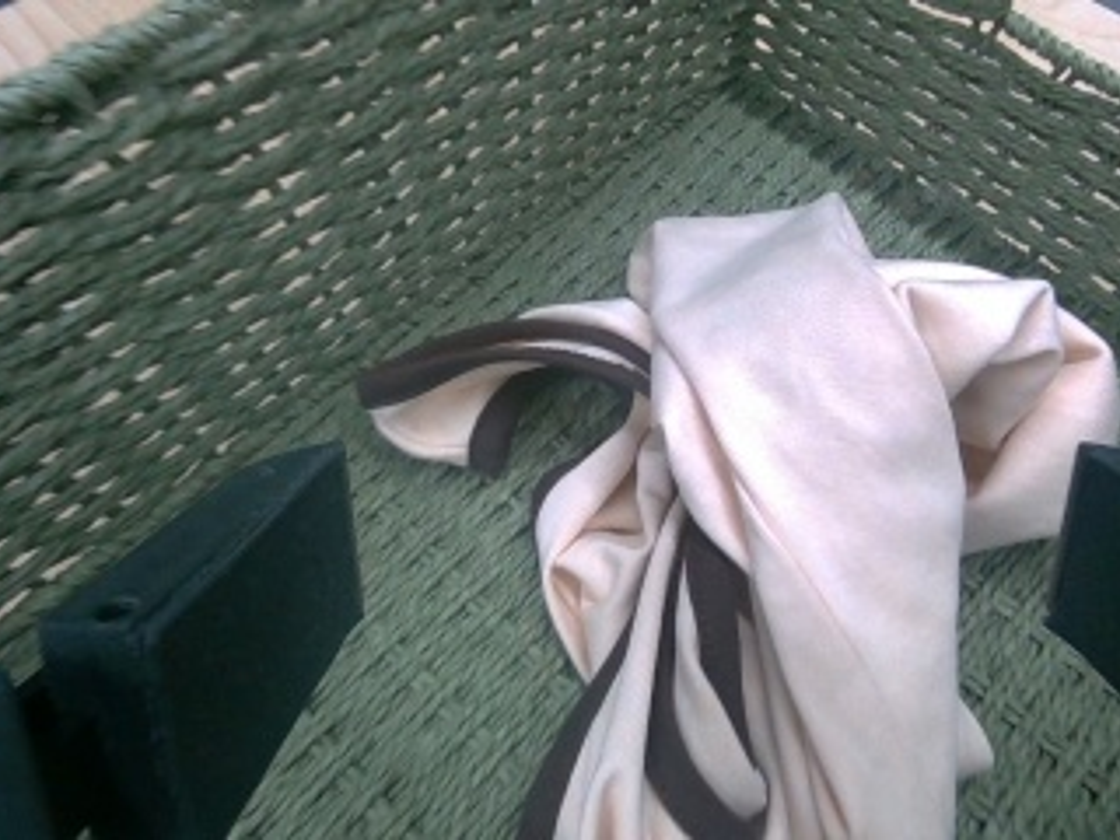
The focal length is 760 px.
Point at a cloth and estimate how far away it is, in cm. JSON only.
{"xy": [876, 393], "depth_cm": 15.5}
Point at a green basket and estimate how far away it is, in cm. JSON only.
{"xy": [285, 183], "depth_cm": 17.5}
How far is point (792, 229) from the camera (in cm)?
20.1
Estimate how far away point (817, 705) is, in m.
0.145
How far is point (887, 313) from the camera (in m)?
0.159
